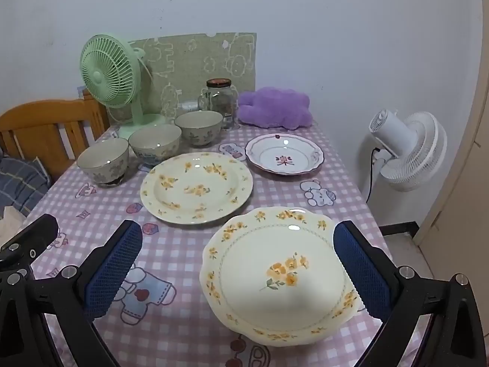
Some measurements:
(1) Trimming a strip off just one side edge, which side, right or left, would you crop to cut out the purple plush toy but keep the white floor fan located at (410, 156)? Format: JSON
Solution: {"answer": "left"}
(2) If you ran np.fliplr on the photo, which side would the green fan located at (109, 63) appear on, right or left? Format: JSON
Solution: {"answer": "right"}
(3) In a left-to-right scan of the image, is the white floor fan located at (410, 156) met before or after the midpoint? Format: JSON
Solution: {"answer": "after"}
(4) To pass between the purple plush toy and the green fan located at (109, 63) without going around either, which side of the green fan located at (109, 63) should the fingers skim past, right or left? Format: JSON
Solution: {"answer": "right"}
